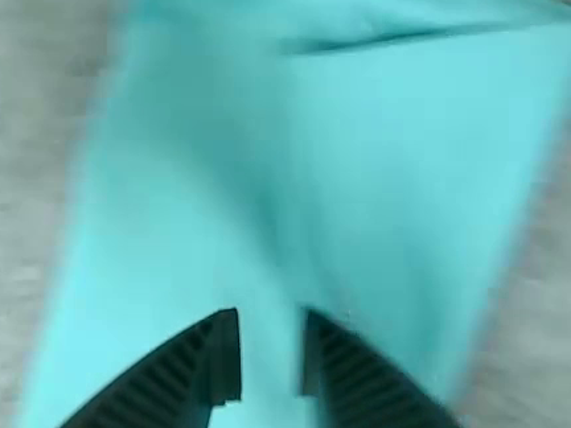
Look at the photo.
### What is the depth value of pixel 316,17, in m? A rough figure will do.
0.17 m

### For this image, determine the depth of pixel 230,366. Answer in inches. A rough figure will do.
5 in

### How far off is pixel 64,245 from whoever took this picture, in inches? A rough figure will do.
8 in

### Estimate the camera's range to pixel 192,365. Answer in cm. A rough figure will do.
11 cm

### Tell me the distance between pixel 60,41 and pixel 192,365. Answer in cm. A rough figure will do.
14 cm

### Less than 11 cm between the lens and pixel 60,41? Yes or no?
no

